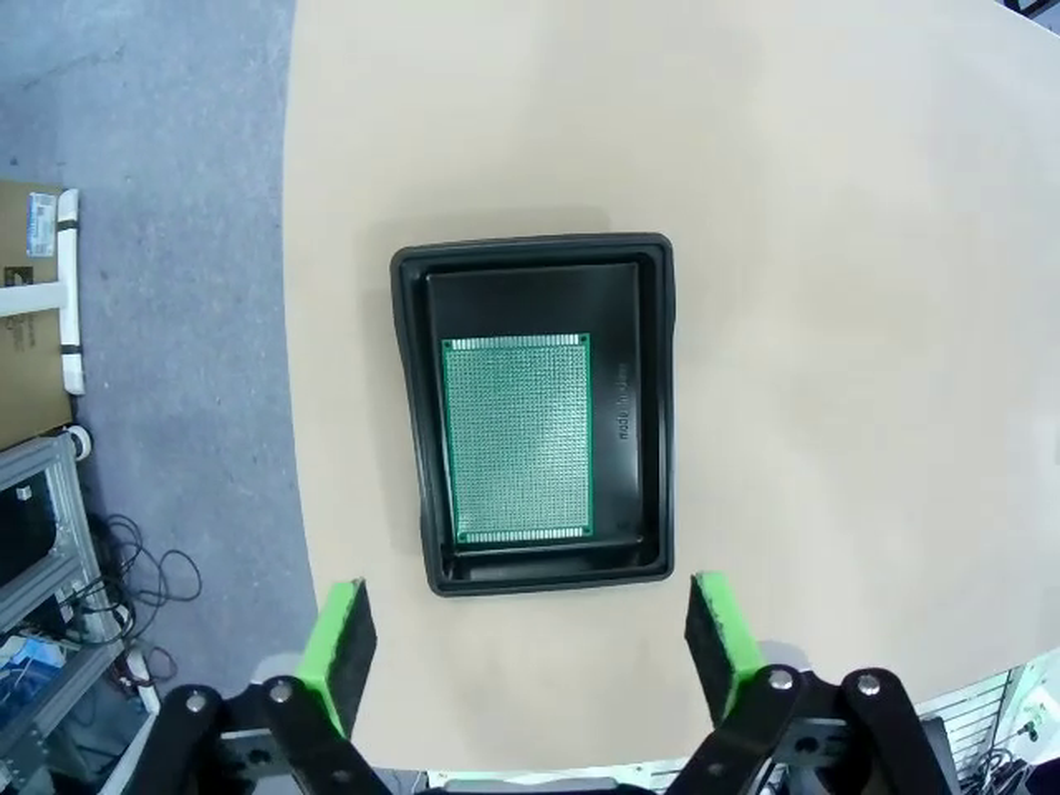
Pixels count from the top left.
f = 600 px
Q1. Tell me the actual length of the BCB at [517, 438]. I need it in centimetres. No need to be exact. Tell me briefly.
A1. 12 cm end to end.

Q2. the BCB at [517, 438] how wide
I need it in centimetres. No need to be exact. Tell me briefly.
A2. 8 cm wide.

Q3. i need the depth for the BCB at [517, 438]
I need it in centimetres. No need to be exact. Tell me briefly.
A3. 33 cm or so.

